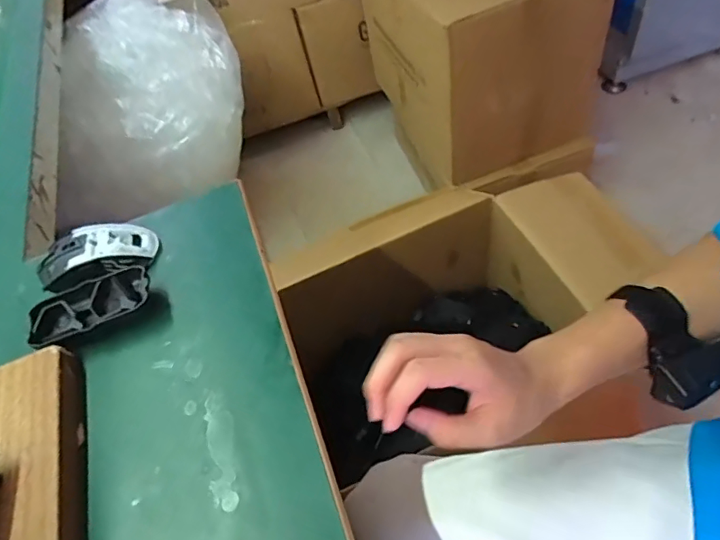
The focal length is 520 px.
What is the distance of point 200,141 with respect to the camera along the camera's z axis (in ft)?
3.570

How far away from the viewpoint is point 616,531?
0.422 meters

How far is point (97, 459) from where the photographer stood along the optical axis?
40.3 cm

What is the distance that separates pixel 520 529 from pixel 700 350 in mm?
204

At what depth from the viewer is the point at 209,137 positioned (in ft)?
3.594

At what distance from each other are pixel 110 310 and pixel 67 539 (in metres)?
0.191

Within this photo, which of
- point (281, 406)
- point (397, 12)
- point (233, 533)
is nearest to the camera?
point (233, 533)

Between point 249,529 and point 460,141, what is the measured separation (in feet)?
3.607

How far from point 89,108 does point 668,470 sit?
1086mm

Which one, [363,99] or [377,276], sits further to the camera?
[363,99]

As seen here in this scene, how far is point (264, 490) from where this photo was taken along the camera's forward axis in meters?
0.378

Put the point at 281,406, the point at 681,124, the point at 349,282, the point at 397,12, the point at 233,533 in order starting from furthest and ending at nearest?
1. the point at 681,124
2. the point at 397,12
3. the point at 349,282
4. the point at 281,406
5. the point at 233,533

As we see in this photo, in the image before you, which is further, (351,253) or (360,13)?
(360,13)

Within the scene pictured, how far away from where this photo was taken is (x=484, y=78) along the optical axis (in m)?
1.104

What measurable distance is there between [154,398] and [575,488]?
0.361 m

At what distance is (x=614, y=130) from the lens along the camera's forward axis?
1689 millimetres

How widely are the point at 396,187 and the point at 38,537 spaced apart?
60.01 inches

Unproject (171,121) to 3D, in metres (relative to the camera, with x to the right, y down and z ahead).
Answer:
(-0.373, -0.294, 1.024)

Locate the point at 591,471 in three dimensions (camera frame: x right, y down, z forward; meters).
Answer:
(0.199, 0.173, 0.444)

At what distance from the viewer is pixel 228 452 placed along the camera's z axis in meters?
0.393

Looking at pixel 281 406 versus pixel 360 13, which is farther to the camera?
pixel 360 13

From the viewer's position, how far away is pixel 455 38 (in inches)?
37.46

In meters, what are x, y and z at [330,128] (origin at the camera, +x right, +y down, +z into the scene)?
(-0.098, -0.475, 1.730)
